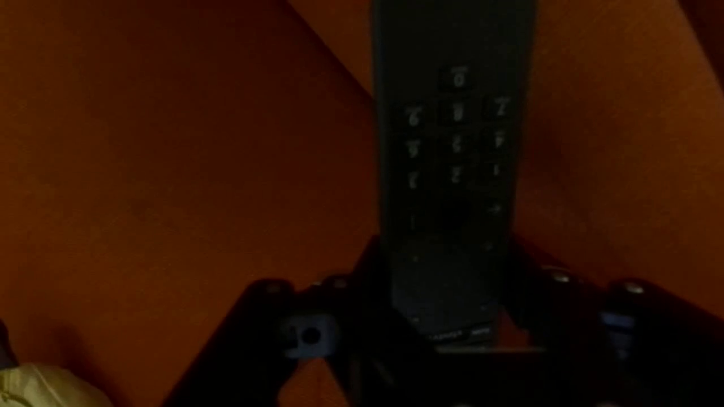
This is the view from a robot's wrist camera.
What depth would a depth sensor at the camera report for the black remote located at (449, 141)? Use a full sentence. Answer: In this image, the depth of the black remote located at (449, 141) is roughly 4.8 inches.
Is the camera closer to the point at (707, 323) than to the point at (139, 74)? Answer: Yes
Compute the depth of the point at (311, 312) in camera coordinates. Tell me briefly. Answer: The depth of the point at (311, 312) is 4.5 inches.
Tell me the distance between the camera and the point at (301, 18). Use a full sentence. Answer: The z-distance from the camera to the point at (301, 18) is 12.6 inches.
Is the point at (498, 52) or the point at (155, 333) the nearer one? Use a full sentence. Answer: Of the two, the point at (498, 52) and the point at (155, 333), the one nearest the camera is the point at (498, 52).
